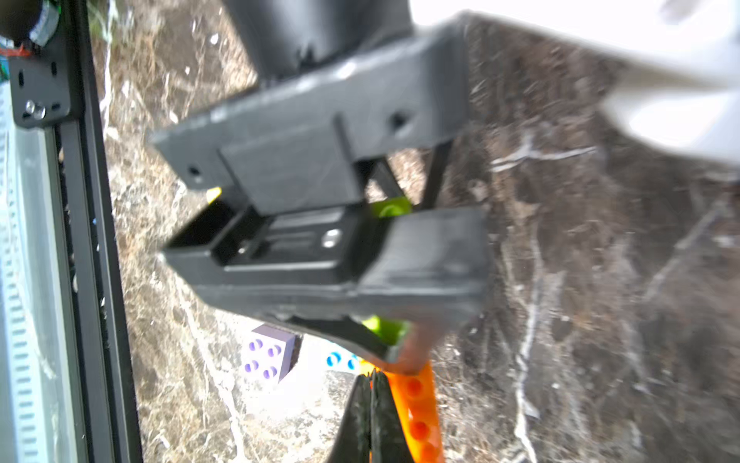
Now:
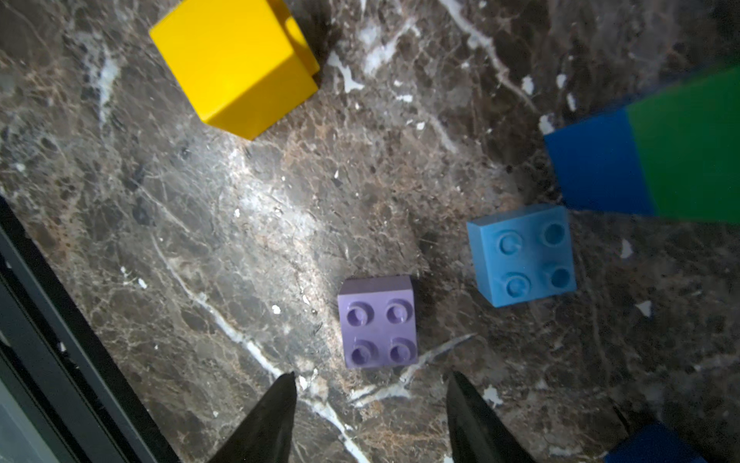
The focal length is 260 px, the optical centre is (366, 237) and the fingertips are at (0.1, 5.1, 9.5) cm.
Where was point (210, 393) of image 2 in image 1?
[169, 361]
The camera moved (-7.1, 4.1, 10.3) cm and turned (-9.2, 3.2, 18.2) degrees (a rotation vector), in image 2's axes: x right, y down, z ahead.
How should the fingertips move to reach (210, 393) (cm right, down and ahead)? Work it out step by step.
Match in image 1: (169, 361)
Lens distortion: small
Without the rotation = (169, 361) rotated by (9.2, -3.2, -18.2) degrees = (203, 371)
Shift in y = 371 - 393 = -22 px
Pixels from centre = 371 - 237 = 134 px
Depth = (focal length × move down - pixels from centre × move ahead) / shift = (260 × 4.1 - 134 × 10.3) / (-22) = (1066 - 1380.2) / (-22) = -314.2 / (-22) = 14.3 cm
Right of the camera ≈ -8.6 cm
Down from the camera ≈ 8.0 cm
Offset = (right, down, depth) - fingertips = (-8.6, 8.0, 14.3) - (0.1, 5.1, 9.5) = (-8.7, 2.9, 4.8) cm
Between the fingers? no
